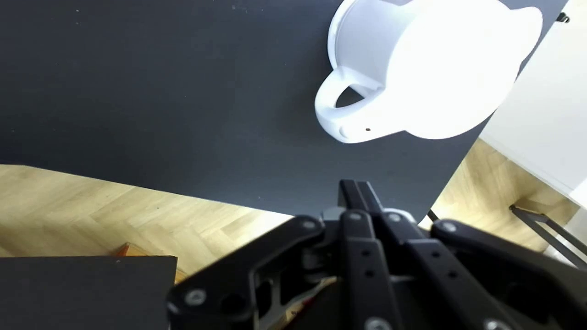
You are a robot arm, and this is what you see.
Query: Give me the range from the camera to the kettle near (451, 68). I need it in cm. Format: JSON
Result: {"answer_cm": 29.0}
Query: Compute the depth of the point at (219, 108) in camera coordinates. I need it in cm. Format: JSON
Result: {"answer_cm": 44.9}
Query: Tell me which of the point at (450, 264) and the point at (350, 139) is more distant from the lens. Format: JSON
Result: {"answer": "point at (350, 139)"}
